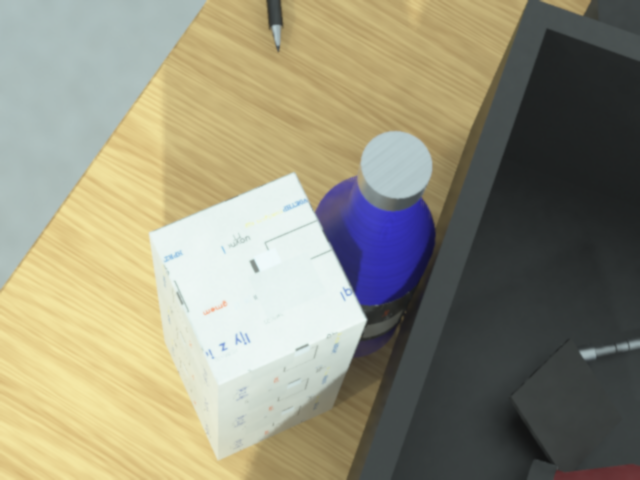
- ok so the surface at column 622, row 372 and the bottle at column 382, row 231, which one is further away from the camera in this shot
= surface at column 622, row 372
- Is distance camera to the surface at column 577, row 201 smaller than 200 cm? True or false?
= True.
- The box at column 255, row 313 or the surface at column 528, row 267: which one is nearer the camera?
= box at column 255, row 313
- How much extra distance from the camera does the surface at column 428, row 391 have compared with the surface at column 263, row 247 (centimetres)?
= 18.9
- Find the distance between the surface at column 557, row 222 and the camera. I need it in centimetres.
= 85.0
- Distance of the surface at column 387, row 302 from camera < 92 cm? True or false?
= True.
